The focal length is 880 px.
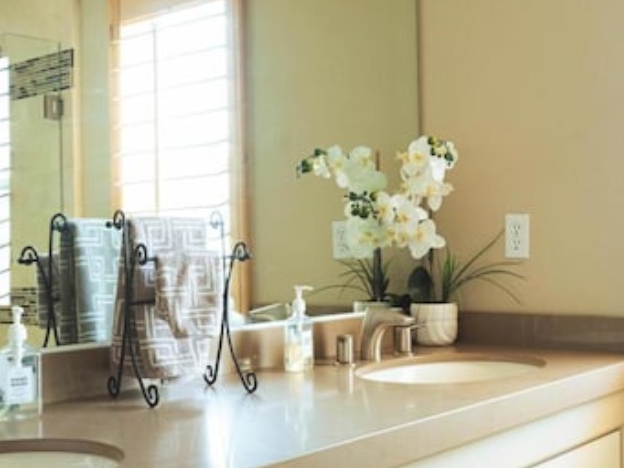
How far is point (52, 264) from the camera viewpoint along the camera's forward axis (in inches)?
63.7

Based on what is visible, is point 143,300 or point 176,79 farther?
point 176,79

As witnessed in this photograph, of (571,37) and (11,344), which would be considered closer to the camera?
(11,344)

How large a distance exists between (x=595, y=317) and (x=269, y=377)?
0.83m

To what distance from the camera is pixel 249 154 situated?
6.75 ft

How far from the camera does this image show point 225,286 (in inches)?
71.4

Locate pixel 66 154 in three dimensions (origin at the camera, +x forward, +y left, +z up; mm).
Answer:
(1640, 437, 143)

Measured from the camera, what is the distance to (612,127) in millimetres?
2090

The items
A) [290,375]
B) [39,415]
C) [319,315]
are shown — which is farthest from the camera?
[319,315]

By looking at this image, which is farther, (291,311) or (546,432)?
(291,311)

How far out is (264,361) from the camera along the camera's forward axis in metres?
1.98

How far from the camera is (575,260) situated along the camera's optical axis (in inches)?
85.1

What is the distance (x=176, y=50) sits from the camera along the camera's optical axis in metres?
1.90

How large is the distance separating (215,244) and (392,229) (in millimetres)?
495

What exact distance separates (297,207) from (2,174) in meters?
0.78

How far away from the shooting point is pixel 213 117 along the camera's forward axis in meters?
1.99

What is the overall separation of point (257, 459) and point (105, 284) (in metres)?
0.68

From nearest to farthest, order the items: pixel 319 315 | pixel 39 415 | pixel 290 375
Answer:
1. pixel 39 415
2. pixel 290 375
3. pixel 319 315

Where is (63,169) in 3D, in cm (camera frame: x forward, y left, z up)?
(163, 44, 12)

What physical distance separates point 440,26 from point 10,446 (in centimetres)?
164

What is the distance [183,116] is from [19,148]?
429mm

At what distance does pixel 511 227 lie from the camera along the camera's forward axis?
2280 mm

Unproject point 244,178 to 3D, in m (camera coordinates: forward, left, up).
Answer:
(2.04, 0.15, 0.13)
